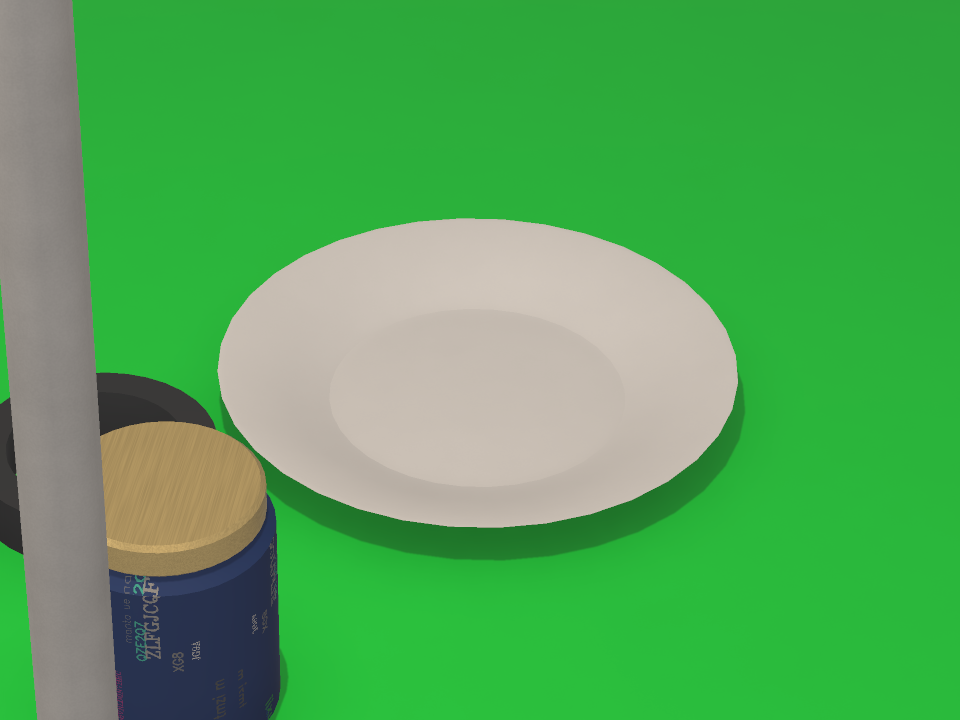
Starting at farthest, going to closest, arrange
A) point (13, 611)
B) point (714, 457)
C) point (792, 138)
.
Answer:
1. point (792, 138)
2. point (714, 457)
3. point (13, 611)

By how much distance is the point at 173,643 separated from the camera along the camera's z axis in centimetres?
123.5

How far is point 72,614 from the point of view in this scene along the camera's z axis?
1.094 metres

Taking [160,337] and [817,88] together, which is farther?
[817,88]

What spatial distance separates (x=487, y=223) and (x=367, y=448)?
0.529 ft

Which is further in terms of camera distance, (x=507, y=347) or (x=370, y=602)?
(x=507, y=347)

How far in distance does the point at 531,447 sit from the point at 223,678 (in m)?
0.236

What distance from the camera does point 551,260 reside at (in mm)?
1536

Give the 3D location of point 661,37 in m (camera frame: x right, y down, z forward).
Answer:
(0.096, -0.170, 1.731)

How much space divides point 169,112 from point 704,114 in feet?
0.890

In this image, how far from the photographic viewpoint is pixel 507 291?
60.15 inches

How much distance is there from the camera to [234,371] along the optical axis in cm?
145.4

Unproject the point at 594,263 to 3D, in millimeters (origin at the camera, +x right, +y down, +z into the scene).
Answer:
(53, -45, 1531)

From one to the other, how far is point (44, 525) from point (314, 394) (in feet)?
1.310

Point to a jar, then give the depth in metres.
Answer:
(190, 574), 1.224 metres

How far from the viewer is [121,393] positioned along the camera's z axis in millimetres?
1432

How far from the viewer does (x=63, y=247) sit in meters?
1.009

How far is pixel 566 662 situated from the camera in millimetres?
1332
